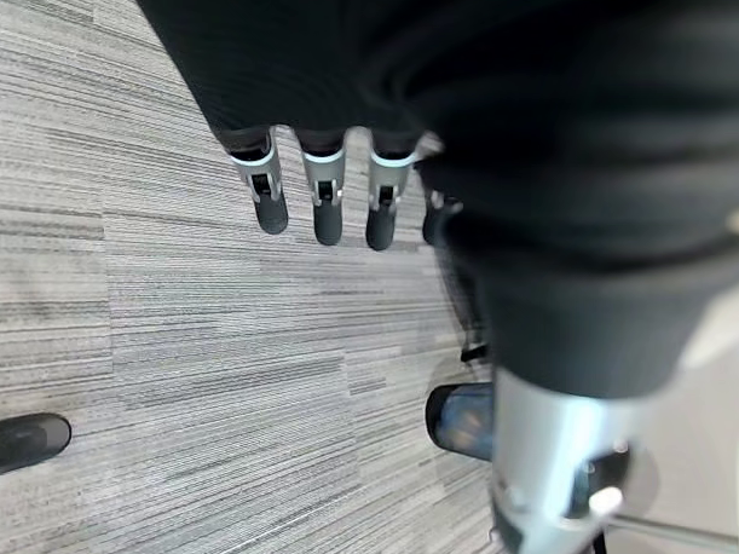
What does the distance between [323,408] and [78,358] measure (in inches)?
15.43

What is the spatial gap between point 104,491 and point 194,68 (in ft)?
2.057

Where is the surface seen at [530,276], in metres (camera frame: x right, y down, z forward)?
(0.023, 0.000, 0.054)

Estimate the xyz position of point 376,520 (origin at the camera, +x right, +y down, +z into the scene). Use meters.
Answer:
(0.015, 0.499, 0.749)

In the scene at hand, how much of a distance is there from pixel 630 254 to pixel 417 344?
2.897 feet

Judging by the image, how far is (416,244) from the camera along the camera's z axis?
97.3cm

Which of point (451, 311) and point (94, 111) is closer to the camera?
point (94, 111)

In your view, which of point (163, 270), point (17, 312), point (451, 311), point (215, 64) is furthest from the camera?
point (451, 311)

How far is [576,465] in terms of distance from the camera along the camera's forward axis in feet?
0.217

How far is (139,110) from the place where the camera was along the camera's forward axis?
0.622m

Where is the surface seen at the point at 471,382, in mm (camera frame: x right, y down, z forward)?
(279, 292, 1013)

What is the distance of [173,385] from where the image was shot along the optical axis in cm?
57.6

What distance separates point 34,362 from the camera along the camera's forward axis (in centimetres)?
48.7

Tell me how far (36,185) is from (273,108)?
62.4 centimetres

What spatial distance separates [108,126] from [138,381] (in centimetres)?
38.1

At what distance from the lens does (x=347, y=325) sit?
790 mm

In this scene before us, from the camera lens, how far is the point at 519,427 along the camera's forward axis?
6.7cm

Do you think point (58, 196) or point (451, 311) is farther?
point (451, 311)

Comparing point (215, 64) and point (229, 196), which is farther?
point (229, 196)

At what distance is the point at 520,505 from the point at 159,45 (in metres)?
0.820

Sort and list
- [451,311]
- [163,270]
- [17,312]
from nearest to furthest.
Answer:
1. [17,312]
2. [163,270]
3. [451,311]

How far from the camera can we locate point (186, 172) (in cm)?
64.9

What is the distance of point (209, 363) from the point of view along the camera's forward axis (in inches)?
24.17
